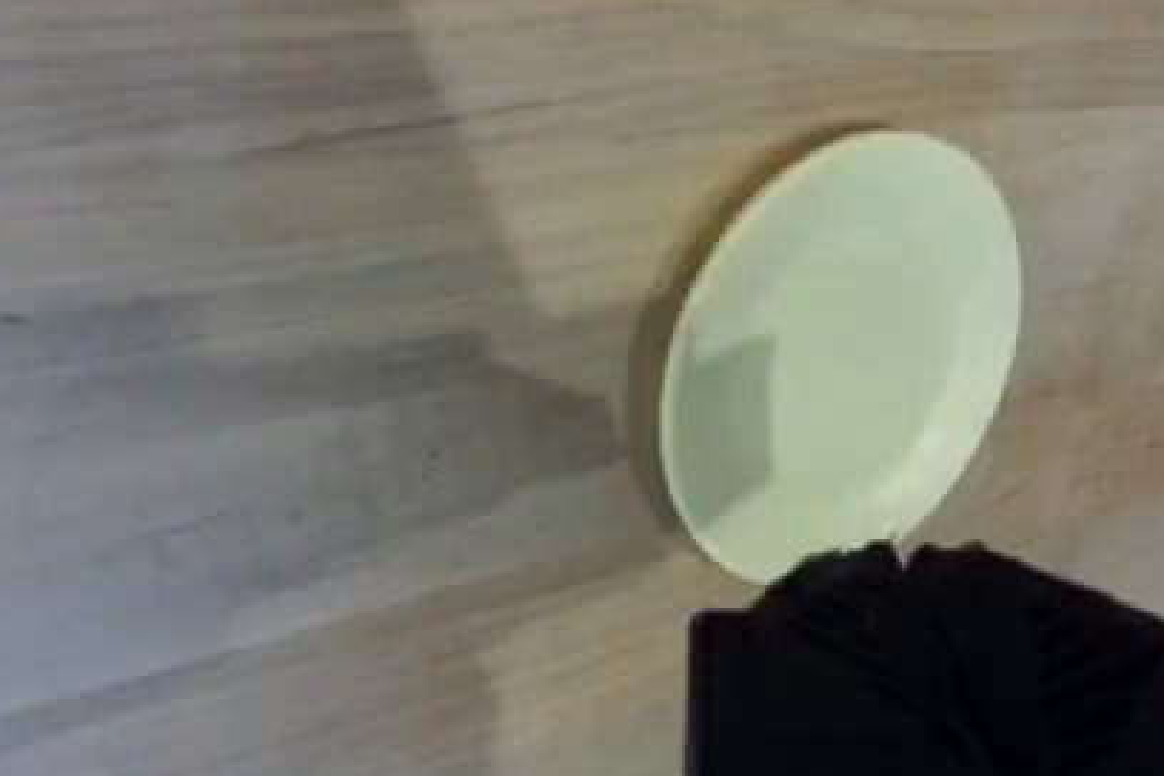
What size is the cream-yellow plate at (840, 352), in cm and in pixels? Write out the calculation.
Real span: about 11.3 cm
Edges: (752, 577), (927, 137)
Span in pixels = sqrt((927 - 752)^2 + (577 - 137)^2) = 474 px
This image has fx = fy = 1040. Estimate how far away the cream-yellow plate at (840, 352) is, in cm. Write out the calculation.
Depth = focal length * real span / span in pixels = 1040 * 11.3 / 474 = 24.8 cm
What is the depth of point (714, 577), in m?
0.269
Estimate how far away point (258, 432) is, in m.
0.187
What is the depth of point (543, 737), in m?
0.257
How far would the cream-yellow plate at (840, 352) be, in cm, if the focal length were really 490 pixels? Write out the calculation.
Depth = focal length * real span / span in pixels = 490 * 11.3 / 474 = 11.7 cm
